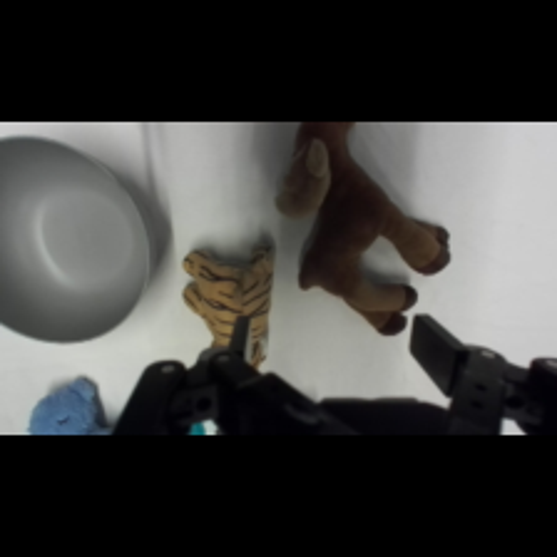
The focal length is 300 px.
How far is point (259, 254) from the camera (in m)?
0.276
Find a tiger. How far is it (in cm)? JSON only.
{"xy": [230, 297], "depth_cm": 25.4}
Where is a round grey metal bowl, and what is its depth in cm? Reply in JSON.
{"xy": [68, 237], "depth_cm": 30.7}
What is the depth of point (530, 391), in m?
0.104
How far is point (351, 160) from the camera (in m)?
0.247
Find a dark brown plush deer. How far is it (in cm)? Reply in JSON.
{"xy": [354, 230], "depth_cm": 25.2}
